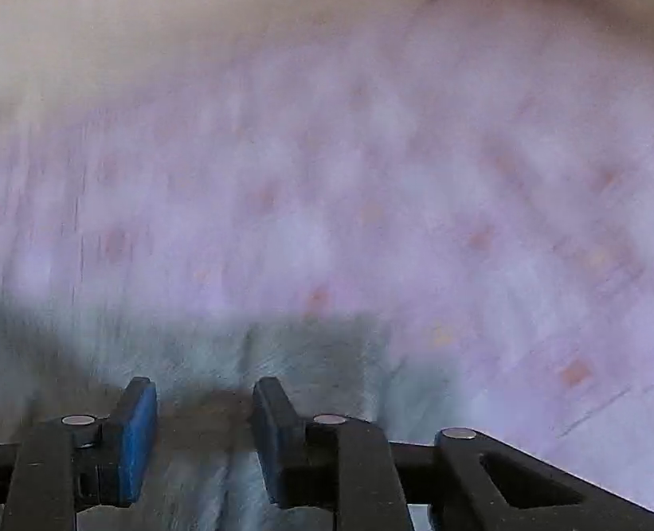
the spot at pixel (414,207) observed depth = 30 cm
camera-nearest of the spot at pixel (229,302) and the spot at pixel (72,138) = the spot at pixel (229,302)
real distance the spot at pixel (414,207) to the spot at pixel (72,138) = 27 cm
Euclidean the spot at pixel (229,302)–the spot at pixel (171,122) = 19 cm
camera-nearest of the spot at pixel (171,122) and the spot at pixel (598,383) = the spot at pixel (598,383)
farther item, the spot at pixel (539,396) vs the spot at pixel (411,40) = the spot at pixel (411,40)
Distance (the spot at pixel (598,383), the spot at pixel (539,396)) = 3 cm
